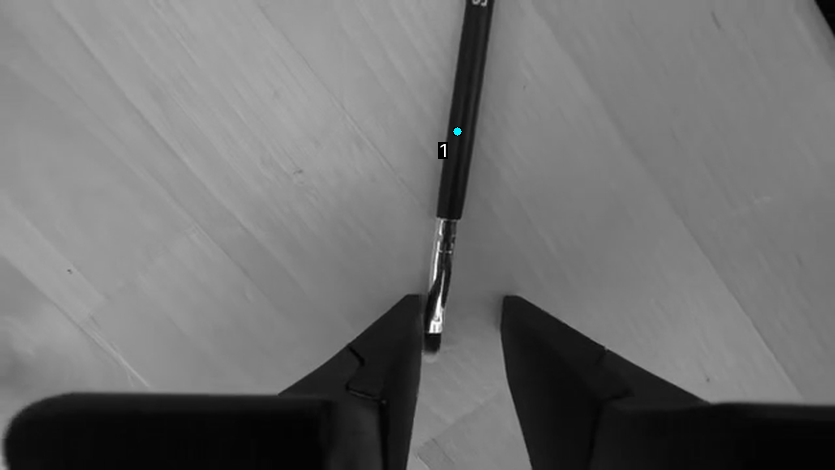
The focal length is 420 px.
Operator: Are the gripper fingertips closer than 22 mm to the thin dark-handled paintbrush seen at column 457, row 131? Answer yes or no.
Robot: No.
